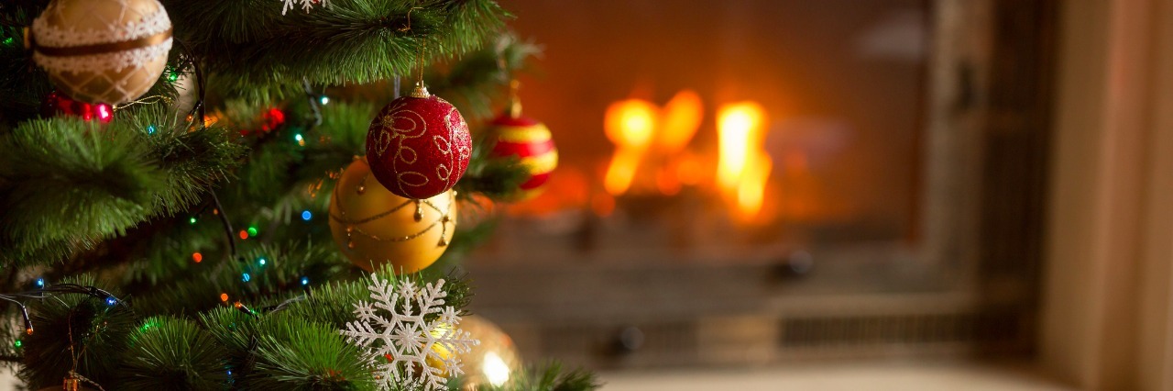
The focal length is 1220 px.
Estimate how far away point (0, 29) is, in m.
0.71
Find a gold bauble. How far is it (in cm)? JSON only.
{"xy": [389, 223], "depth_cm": 78.6}
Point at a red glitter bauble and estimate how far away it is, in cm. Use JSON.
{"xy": [419, 146], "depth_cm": 70.8}
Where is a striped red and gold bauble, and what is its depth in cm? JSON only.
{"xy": [527, 150], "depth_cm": 95.6}
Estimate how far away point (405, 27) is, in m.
0.70
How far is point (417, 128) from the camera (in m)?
0.71
